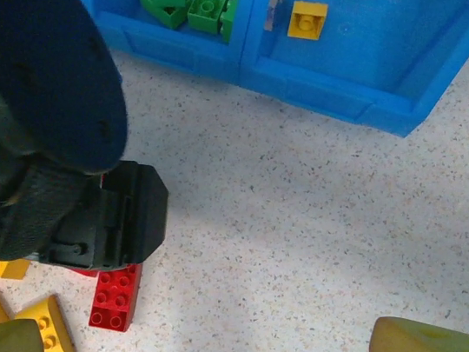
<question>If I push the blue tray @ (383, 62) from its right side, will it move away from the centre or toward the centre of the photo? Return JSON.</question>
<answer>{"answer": "toward the centre"}</answer>
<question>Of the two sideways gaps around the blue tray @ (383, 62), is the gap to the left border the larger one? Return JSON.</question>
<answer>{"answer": "yes"}</answer>
